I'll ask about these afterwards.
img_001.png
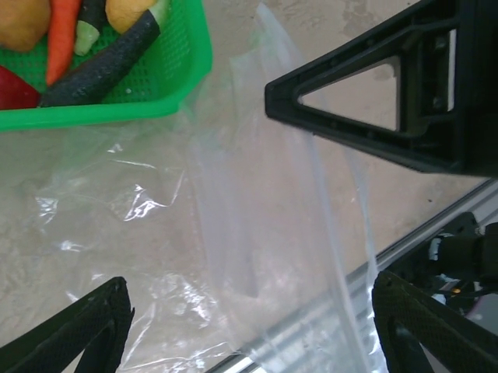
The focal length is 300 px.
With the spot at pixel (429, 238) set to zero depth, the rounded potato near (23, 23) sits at -18.5 cm.
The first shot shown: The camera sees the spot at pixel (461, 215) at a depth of 48.7 cm.
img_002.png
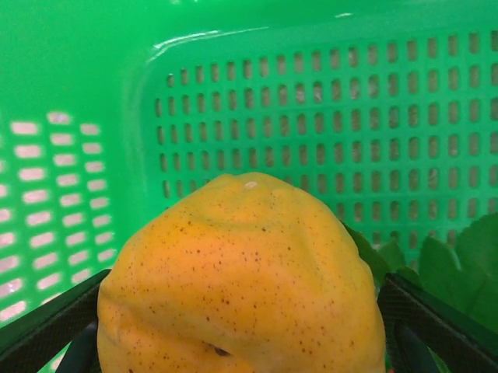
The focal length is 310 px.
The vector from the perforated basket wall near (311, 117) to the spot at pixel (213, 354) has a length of 8.7 cm.
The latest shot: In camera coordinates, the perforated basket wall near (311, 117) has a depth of 11.7 cm.
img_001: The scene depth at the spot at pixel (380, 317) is 8.8 cm.
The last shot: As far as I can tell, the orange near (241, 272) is 6.3 cm from the camera.
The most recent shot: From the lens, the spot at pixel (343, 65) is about 11.3 cm away.
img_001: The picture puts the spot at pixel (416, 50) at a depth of 12.2 cm.
